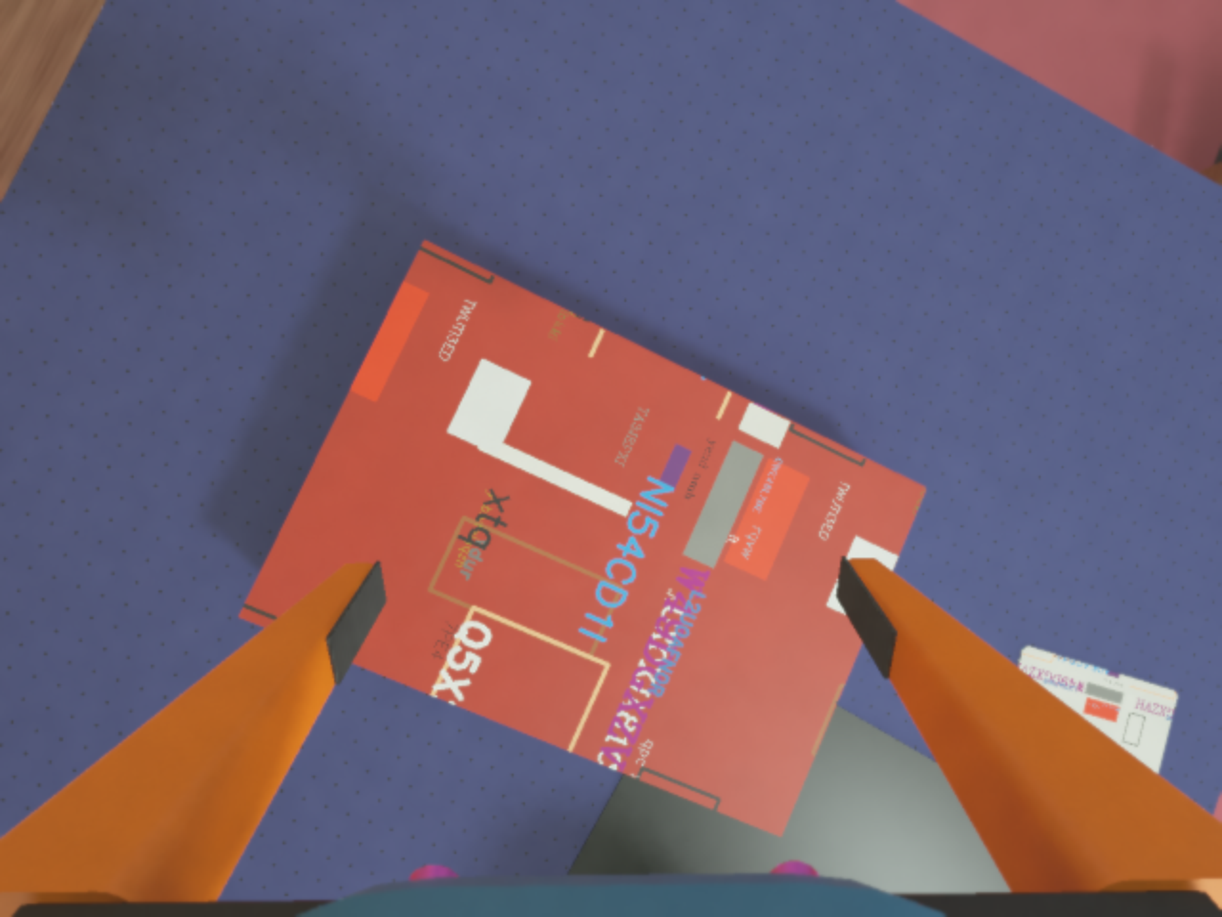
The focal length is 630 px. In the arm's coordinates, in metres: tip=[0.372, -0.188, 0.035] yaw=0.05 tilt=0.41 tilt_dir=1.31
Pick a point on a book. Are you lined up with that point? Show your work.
Book: pixel (590, 541)
Spot straight below the gripper: (577, 534)
Offset right in the picture ≈ 0.005 m
Offset up in the picture ≈ -0.002 m
Picture right, in the arm's axes = (cos(yaw), sin(yaw)) = (cos(0.05), sin(0.05)) = (0.999, 0.050)
Picture up, in the arm's axes = (-sin(yaw), cos(yaw)) = (-0.050, 0.999)
Move = offset right × picture right + offset up × picture up = 0.005 × (0.999, 0.050) + (-0.002) × (-0.050, 0.999) = (0.005, -0.002) m
Target = tip + move = (0.372, -0.188) + (0.005, -0.002) = (0.377, -0.190) m
Length of the move = √(0.005² + (-0.002)²) = 0.005 m
Lined up (within 0.02 m)? 0.005 < 0.02, so yes
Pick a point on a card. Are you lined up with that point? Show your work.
Card: pixel (1108, 702)
Spot straight below the gripper: (577, 534)
Offset right in the picture ≈ 0.255 m
Offset up in the picture ≈ -0.088 m
Picture right, in the arm's axes = (cos(yaw), sin(yaw)) = (cos(0.05), sin(0.05)) = (0.999, 0.050)
Picture up, in the arm's axes = (-sin(yaw), cos(yaw)) = (-0.050, 0.999)
Move = offset right × picture right + offset up × picture up = 0.255 × (0.999, 0.050) + (-0.088) × (-0.050, 0.999) = (0.259, -0.075) m
Target = tip + move = (0.372, -0.188) + (0.259, -0.075) = (0.631, -0.263) m
Length of the move = √(0.259² + (-0.075)²) = 0.270 m
Lined up (within 0.02 m)? 0.270 ≥ 0.02, so no
